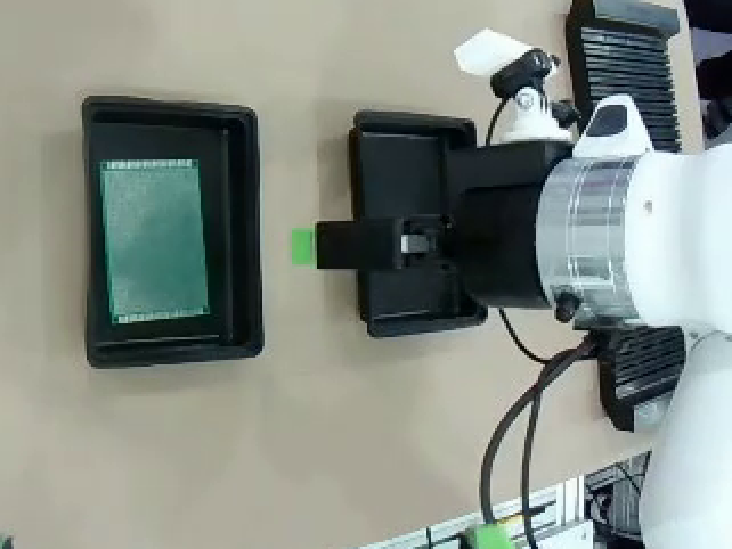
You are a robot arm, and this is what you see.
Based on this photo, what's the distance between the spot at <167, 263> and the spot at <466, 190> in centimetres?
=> 25.7
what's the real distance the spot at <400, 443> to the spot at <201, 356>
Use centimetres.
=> 23.4
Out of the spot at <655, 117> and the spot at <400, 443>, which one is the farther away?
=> spot at <655, 117>
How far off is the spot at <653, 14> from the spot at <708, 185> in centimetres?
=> 64.4
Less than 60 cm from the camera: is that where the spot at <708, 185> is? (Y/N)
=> Y
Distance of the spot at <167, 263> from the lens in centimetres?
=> 60.1
